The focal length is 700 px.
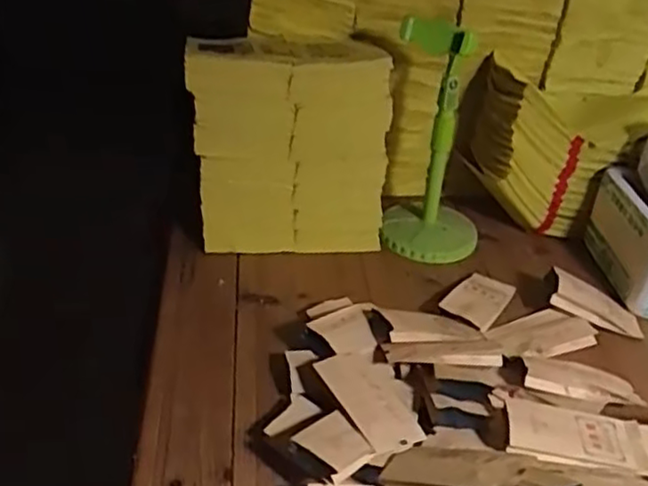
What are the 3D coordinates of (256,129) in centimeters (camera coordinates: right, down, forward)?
(-7.5, -12.7, 77.8)

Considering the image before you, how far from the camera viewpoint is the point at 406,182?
1.02 metres

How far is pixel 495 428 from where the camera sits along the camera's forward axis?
60.8 cm

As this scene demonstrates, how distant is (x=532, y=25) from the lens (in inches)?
36.29

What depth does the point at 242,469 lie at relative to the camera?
59.2 cm

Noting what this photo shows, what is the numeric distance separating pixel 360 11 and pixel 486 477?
606 mm

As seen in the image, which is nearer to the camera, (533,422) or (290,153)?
(533,422)

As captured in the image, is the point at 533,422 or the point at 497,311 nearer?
the point at 533,422

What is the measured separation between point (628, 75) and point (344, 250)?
0.46 metres

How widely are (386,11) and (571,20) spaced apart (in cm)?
24.3

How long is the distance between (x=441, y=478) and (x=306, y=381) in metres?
0.17

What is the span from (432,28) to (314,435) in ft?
1.83

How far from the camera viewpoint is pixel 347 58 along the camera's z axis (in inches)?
32.00

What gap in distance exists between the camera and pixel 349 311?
2.420ft

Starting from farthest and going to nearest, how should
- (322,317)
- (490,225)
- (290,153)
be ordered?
(490,225)
(290,153)
(322,317)

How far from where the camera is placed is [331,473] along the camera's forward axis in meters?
0.55

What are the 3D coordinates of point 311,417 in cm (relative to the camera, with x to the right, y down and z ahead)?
(-1.1, 15.3, 61.0)

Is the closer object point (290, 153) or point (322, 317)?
point (322, 317)

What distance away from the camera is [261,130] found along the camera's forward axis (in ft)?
2.56

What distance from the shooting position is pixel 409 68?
0.94 metres

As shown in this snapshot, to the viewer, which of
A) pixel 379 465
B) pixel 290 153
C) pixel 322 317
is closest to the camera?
pixel 379 465

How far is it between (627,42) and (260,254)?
553mm

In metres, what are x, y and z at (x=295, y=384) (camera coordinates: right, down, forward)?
(-0.027, 0.132, 0.654)
